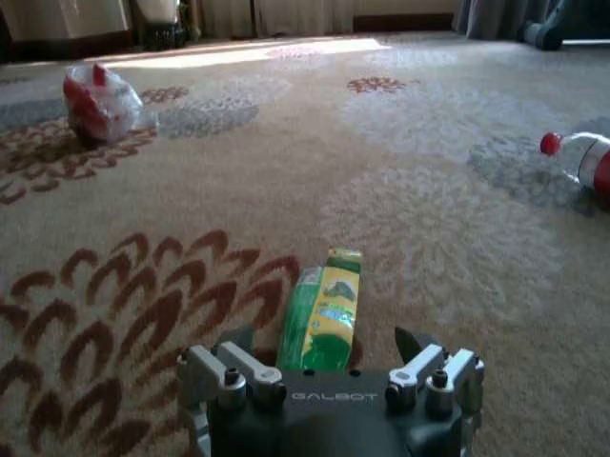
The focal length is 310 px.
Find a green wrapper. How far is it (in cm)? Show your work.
Pixel: (322, 320)
Edges: (288, 305), (356, 314)
Span in the image = sqrt((356 - 288)^2 + (314 - 305)^2) = 69 px
Actual span: about 6.8 cm
Distance from the camera = focal length * actual span / span in the image = 310 * 6.8 / 69 = 30.6 cm
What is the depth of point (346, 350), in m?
0.268
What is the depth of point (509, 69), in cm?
116.0
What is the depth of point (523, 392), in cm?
25.9
